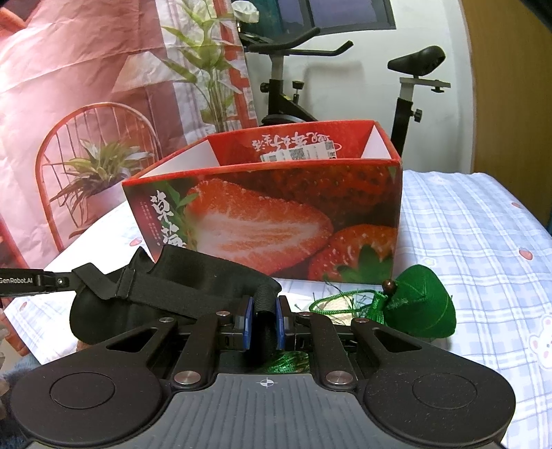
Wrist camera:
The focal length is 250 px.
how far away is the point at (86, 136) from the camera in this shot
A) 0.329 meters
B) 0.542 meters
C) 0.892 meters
B) 0.542 meters
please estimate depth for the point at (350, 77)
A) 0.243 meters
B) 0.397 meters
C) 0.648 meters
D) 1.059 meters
D) 1.059 meters
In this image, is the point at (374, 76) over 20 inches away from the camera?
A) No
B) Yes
B) Yes
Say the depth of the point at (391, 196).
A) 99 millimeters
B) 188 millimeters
B) 188 millimeters
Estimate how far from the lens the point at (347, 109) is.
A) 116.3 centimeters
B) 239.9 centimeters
A) 116.3 centimeters
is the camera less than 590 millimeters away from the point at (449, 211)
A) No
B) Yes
B) Yes
